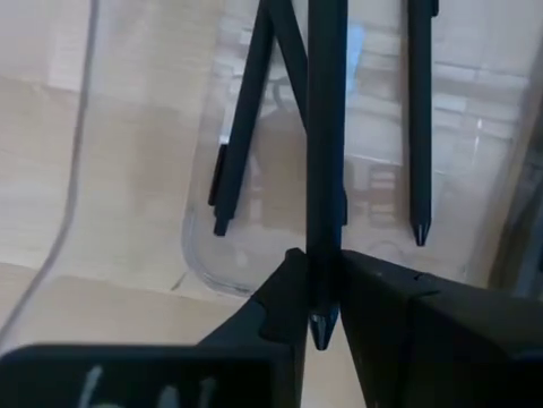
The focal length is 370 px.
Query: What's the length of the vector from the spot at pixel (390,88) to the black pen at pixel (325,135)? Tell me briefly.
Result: Looks like 9.1 centimetres.
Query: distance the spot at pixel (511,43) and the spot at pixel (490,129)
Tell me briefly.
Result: About 3.9 centimetres apart.
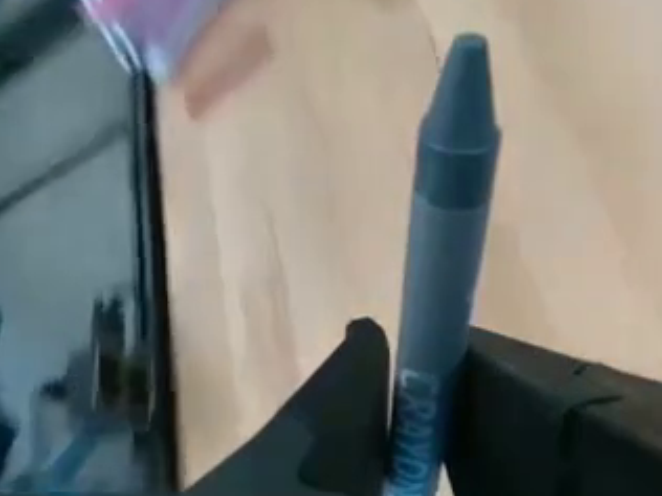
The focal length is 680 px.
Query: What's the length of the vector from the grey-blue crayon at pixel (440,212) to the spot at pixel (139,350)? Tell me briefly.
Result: Looks like 40.7 centimetres.
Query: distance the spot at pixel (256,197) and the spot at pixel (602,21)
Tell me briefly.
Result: About 24.4 centimetres apart.
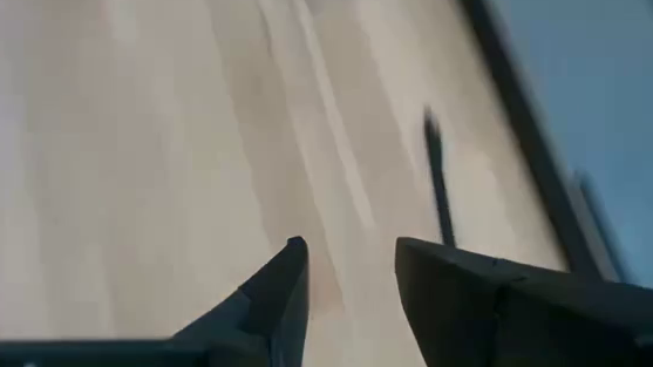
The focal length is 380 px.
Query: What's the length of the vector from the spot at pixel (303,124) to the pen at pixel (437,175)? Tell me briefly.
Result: Looks like 13.6 centimetres.
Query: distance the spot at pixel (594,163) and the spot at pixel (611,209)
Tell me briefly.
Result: About 4.5 centimetres apart.
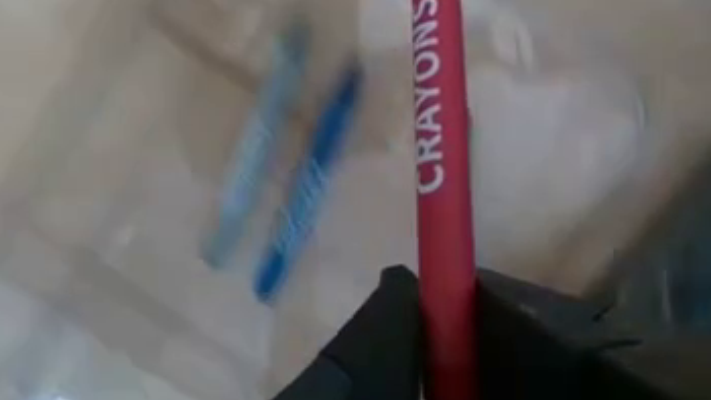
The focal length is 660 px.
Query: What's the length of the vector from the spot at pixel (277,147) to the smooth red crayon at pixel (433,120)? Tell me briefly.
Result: Looks like 13.6 centimetres.
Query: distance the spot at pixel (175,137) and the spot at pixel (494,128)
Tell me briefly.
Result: About 10.9 centimetres apart.
